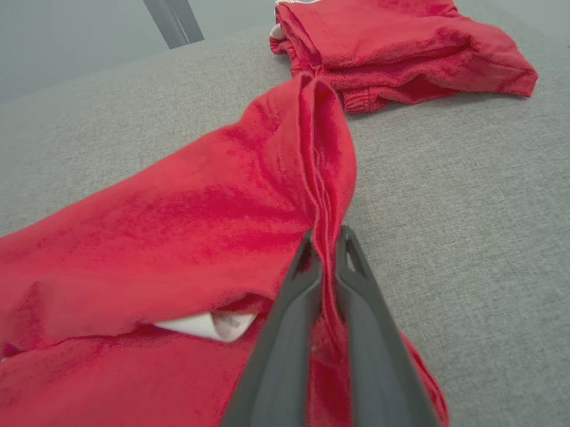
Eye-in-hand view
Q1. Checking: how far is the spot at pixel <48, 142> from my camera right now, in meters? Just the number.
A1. 0.262

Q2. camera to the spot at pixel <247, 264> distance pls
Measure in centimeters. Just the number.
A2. 12.7

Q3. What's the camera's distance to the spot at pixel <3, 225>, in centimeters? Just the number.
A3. 21.1

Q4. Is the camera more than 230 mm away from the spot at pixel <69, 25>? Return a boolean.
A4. True

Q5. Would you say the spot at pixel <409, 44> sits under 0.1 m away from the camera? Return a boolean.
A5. False

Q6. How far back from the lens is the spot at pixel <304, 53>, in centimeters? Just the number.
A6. 19.5

